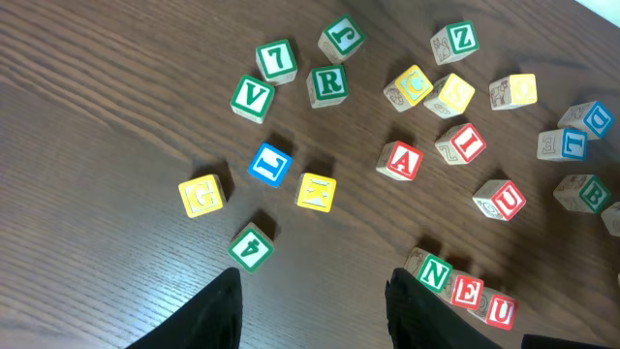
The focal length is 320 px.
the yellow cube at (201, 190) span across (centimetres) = 3.3
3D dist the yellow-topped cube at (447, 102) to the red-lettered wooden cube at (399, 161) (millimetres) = 75
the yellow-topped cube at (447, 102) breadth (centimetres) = 3.5
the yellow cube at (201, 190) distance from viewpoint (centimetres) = 26.4
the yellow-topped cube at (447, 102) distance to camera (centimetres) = 30.1
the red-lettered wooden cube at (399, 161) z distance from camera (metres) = 0.293
